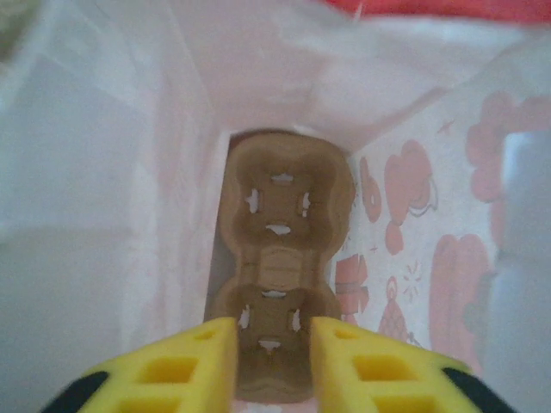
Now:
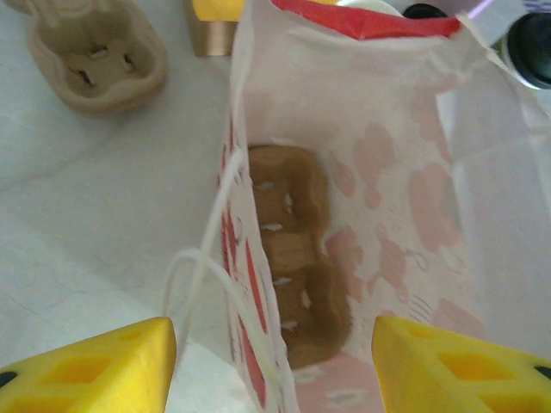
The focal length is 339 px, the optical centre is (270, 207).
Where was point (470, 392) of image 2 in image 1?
on the gripper
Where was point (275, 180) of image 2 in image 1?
[294, 176]
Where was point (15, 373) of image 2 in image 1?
on the gripper
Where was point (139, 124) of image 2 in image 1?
hidden
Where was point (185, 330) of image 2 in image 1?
hidden
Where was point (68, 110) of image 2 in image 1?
hidden
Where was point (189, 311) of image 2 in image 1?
hidden
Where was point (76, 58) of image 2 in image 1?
hidden
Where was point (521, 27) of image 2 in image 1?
out of view
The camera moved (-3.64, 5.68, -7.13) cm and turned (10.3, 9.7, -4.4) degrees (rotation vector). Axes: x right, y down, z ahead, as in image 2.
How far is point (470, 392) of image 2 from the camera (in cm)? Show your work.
In image 1: it moves with the camera, so can't triangulate
Estimated depth ~ 5.6 cm
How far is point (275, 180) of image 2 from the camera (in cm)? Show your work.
In image 1: (294, 176)
Lens distortion: small
With the camera's turn undone = (294, 176) rotated by (-10.3, -9.7, 4.4) degrees = (236, 237)
Disparity in y = 237 - 180 = 57 px
Pixels from centre = 237 - 207 = 30 px
Depth = (focal length * move down - pixels from centre * move ahead) / disparity = (339 * 5.68 - 30 * (-7.13)) / 57 = (1925.52 - (-213.9)) / 57 = 2139.42 / 57 = 37.5 cm
